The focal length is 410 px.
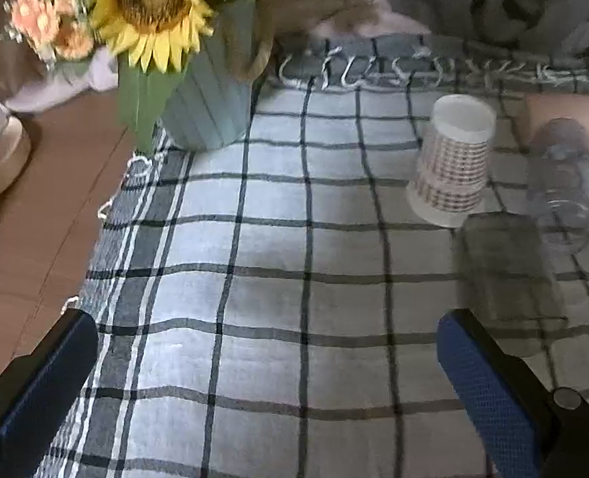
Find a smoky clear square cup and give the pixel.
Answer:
(506, 274)

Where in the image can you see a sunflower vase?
(208,96)

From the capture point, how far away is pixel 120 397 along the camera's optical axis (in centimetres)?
25.5

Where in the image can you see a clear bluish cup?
(563, 187)

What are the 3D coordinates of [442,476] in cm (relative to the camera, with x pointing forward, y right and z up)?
(21.4, 9.3, -15.0)

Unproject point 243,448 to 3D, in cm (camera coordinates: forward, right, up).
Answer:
(23.5, -3.0, -13.4)

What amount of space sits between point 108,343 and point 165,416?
7.5 cm

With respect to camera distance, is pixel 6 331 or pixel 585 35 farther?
pixel 585 35

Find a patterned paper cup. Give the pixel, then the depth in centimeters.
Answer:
(453, 163), 29.9 centimeters

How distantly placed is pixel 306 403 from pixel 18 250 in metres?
0.313

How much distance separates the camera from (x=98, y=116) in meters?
0.485

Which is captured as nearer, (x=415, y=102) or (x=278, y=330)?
(x=278, y=330)

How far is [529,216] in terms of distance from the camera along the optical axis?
0.332 metres

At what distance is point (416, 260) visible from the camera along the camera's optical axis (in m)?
0.317

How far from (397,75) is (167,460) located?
46.5cm

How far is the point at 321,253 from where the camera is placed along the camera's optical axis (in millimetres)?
326

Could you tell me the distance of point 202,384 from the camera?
26.2cm

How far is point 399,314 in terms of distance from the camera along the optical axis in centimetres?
28.8

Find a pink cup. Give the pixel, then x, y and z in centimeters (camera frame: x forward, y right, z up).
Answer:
(577,113), at (32.7, 28.8, 11.5)

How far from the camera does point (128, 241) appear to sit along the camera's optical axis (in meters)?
0.342

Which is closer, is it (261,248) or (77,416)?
(77,416)

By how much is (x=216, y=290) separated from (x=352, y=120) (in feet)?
0.795
